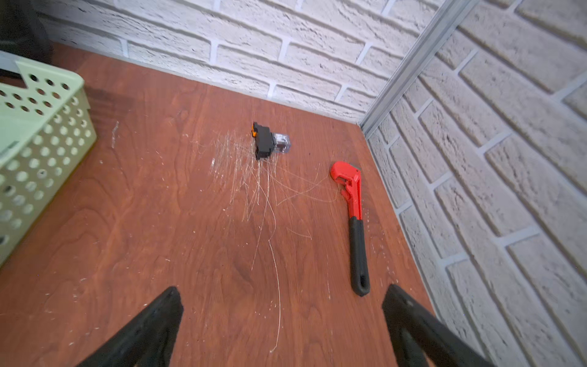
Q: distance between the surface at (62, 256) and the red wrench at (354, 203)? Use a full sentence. As the crow flies, the surface at (62, 256) to the red wrench at (354, 203) is 38.3 centimetres.
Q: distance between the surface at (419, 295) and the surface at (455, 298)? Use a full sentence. As the crow flies, the surface at (419, 295) to the surface at (455, 298) is 7.5 centimetres.
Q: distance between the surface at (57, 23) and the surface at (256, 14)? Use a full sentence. As the crow flies, the surface at (57, 23) to the surface at (256, 14) is 37.8 centimetres.
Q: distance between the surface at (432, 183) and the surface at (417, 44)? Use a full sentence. As the crow flies, the surface at (432, 183) to the surface at (417, 44) is 28.3 centimetres.
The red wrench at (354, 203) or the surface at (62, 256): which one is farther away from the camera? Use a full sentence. When the red wrench at (354, 203) and the surface at (62, 256) are compared by camera distance, the farther is the red wrench at (354, 203).
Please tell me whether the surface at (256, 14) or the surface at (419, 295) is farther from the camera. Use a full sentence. Comparing the surface at (256, 14) with the surface at (419, 295), the object at greater depth is the surface at (256, 14).
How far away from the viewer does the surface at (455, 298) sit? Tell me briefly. The surface at (455, 298) sits 33.2 centimetres from the camera.
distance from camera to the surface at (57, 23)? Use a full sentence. Relative to the camera, the surface at (57, 23) sits at a depth of 39.0 centimetres.
